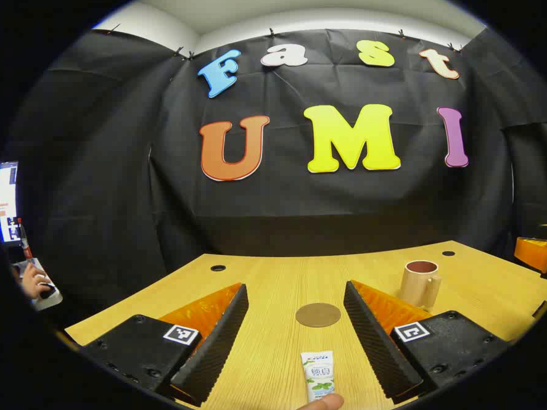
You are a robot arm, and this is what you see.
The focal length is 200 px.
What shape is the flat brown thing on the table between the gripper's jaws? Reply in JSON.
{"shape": "round"}
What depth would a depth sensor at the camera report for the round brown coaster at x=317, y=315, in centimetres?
32.3 centimetres
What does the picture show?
A fisheye view from a gripper over a wooden table with a mug, a flat disc and a small white and green tube, in front of a black cloth with colourful letters on it.
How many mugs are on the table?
There is one mug on the table.
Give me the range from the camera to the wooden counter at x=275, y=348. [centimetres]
23.8 centimetres
